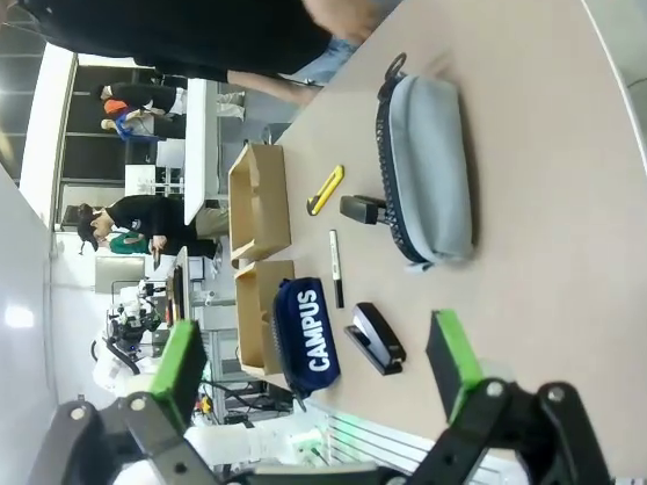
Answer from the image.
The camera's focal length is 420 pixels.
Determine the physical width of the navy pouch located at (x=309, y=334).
About 100 millimeters, judging by the image.
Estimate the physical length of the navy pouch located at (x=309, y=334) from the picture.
Best guess, 208 millimeters.
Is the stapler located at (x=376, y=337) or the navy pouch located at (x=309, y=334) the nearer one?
That would be the stapler.
